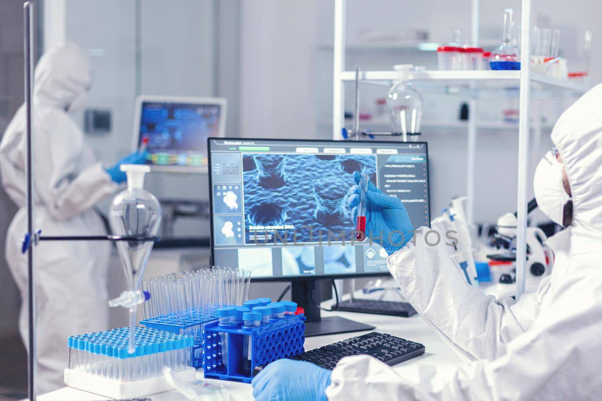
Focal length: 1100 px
I need to know which of the point at (430, 376) and the blue latex glove at (382, 217) is farther from the camera. -> The blue latex glove at (382, 217)
camera distance: the glass flask at (140, 224) less than the computer monitor at (306, 210)? -> Yes
Of the monitor stand and the black keyboard at (361, 346), which has the smaller depth? -> The black keyboard
what depth is the point at (265, 194) at -> Roughly 2.56 m
Of the two, the point at (594, 101) and the point at (325, 162), which is closest to the camera? -> The point at (594, 101)
